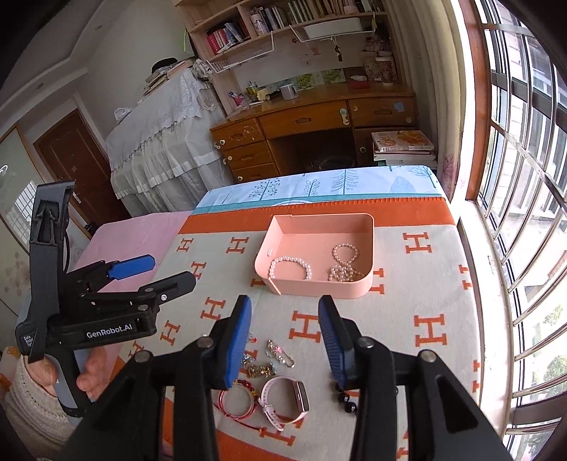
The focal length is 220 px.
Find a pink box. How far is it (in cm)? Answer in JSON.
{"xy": [310, 237], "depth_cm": 39.6}
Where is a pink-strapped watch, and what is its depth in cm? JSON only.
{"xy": [276, 421], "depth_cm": 20.5}
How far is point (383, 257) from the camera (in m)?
0.32
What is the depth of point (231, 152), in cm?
127.9
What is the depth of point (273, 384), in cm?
24.5
